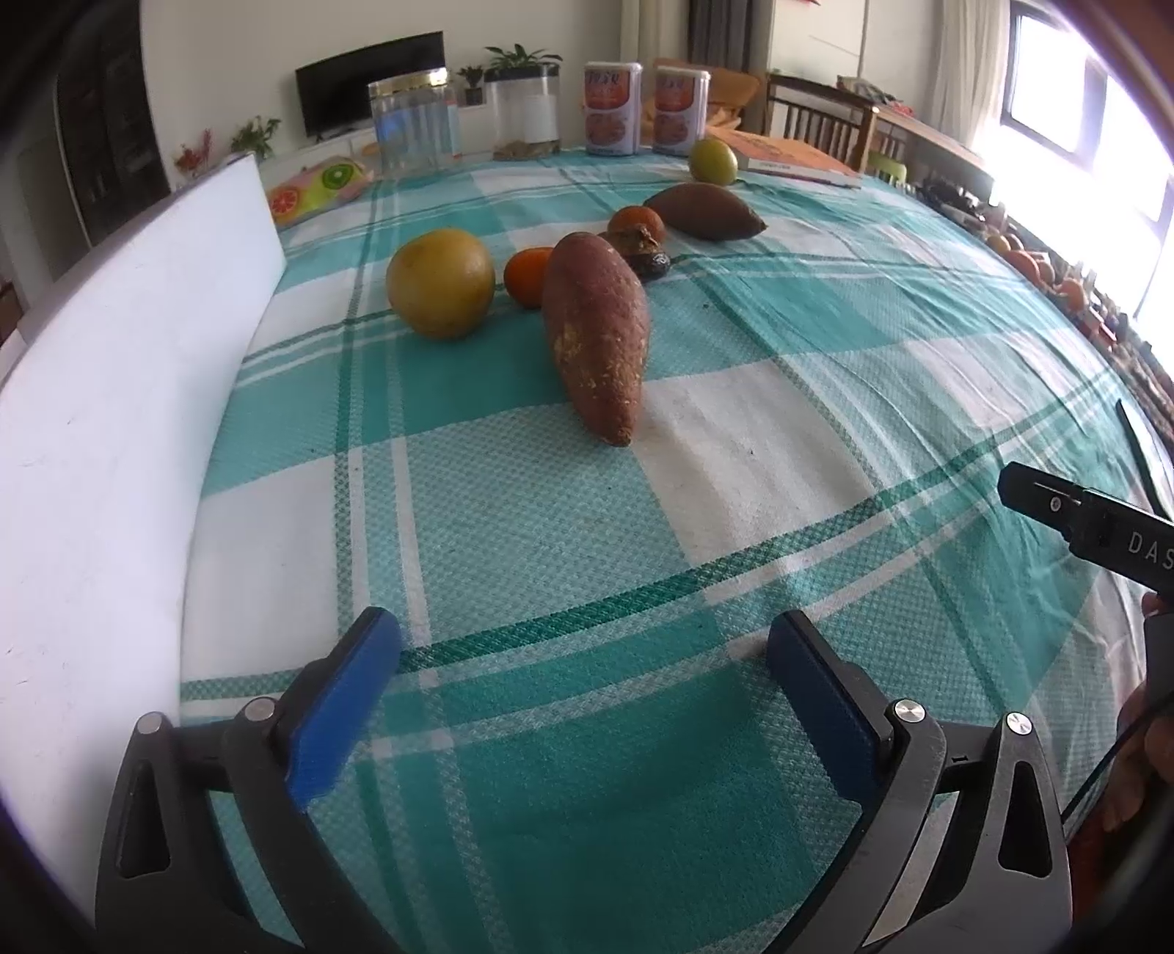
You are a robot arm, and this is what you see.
Q1. First claim: the long sweet potato is closer to the camera than the green-yellow fruit near (711, 158). Second claim: the green-yellow fruit near (711, 158) is closer to the camera than the long sweet potato. Which should be accepted, the second claim or the first claim?
A1. The first claim

Q2. Starting at the small orange near (529, 274) in the picture, which horizontal direction leads away from the green-yellow fruit near (711, 158), right or left?
A2. Left

Q3. The arm sets a ruler down so it separates the round yellowish fruit near (439, 282) from the green-yellow fruit near (711, 158). Which side of the ruler is the green-yellow fruit near (711, 158) on in the image, right or left?
A3. Right

